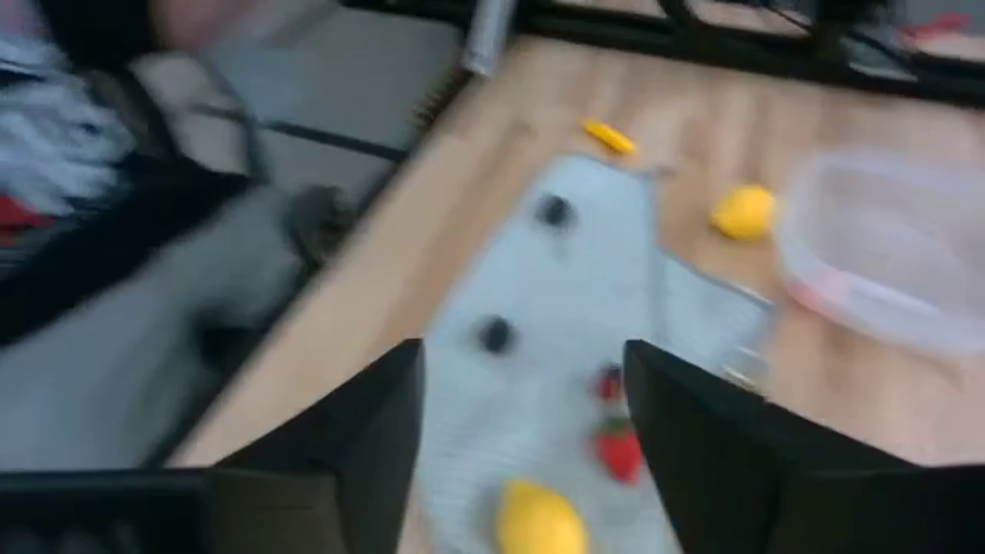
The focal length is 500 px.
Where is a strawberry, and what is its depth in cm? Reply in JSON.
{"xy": [617, 445], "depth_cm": 26.9}
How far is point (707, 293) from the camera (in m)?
0.38
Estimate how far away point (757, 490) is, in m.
0.07
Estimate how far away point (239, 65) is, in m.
0.63
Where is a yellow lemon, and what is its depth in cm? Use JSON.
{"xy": [542, 528], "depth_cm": 24.0}
